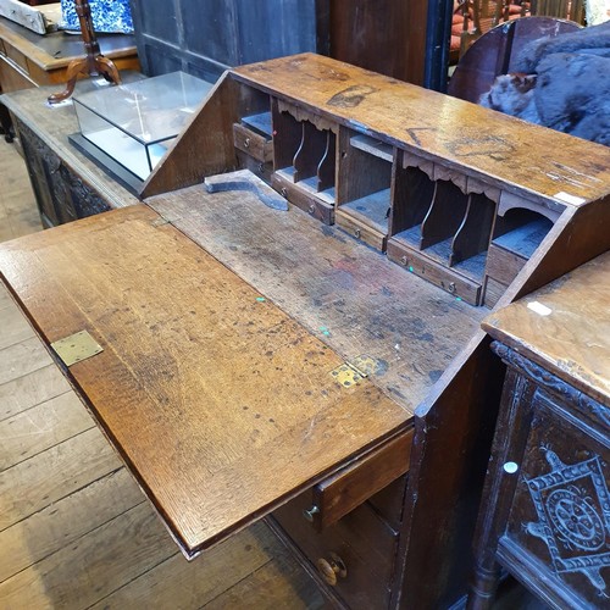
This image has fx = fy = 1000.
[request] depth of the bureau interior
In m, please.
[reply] Roughly 1.95 meters from the viewpoint.
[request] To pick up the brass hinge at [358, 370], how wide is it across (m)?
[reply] It's about 0.04 meters across.
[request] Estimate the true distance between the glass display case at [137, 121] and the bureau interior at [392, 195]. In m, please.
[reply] ~1.28 meters
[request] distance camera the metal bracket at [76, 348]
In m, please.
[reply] Roughly 1.76 meters from the viewpoint.
